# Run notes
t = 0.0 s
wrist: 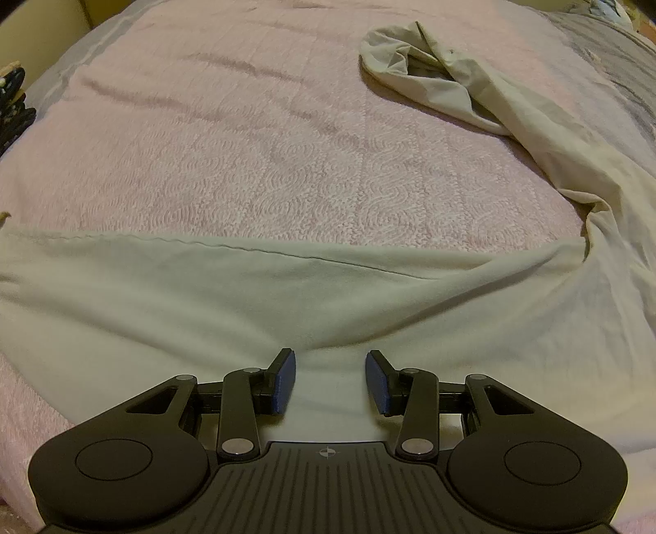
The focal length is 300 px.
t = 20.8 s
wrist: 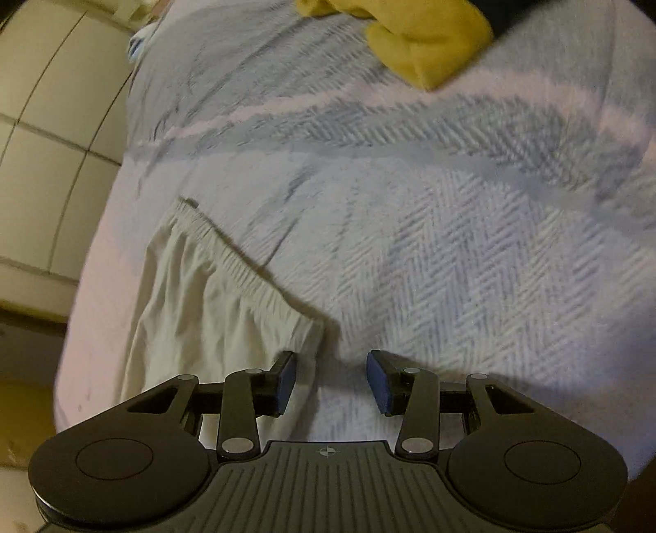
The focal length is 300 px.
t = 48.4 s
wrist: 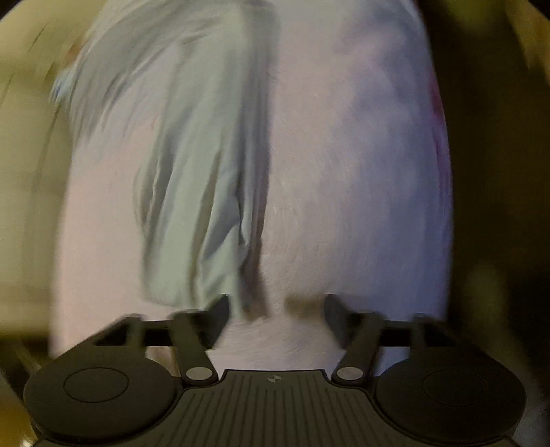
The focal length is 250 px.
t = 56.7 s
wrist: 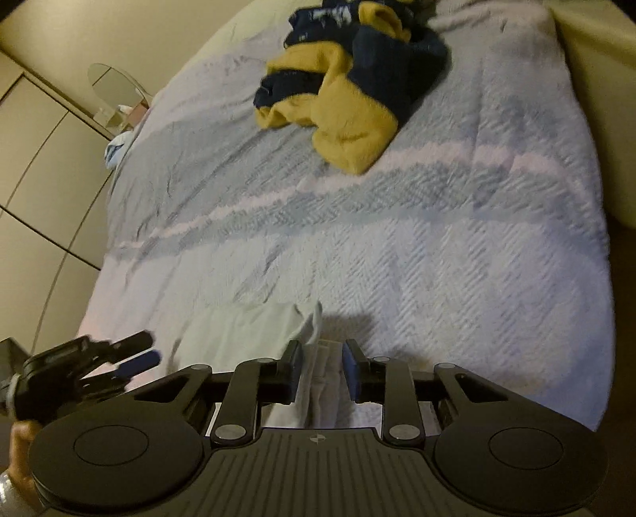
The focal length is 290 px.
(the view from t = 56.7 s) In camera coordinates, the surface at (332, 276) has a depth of 24 centimetres.
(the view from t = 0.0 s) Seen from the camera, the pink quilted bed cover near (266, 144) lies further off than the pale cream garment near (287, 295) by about 5 centimetres.
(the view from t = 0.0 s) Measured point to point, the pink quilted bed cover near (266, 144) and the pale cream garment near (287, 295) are 12 centimetres apart.
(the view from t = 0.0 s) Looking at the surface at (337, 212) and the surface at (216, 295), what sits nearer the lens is the surface at (216, 295).
